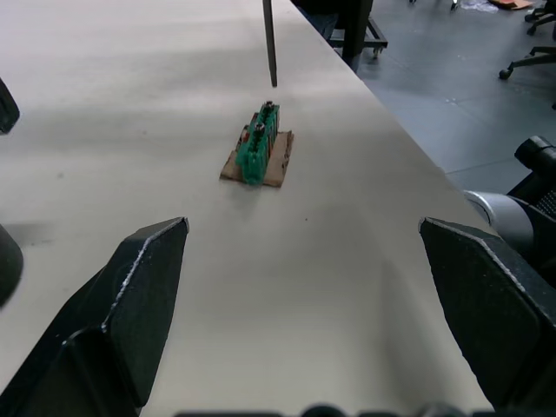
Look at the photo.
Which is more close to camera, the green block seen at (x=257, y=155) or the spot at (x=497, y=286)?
the spot at (x=497, y=286)

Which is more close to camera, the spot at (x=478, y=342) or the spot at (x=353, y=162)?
the spot at (x=478, y=342)

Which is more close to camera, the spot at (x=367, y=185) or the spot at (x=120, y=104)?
the spot at (x=367, y=185)

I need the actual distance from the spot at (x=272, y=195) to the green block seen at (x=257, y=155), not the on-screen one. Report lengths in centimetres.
1.9 cm

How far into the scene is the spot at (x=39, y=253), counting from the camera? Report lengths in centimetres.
12.3 cm

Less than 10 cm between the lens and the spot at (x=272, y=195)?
no

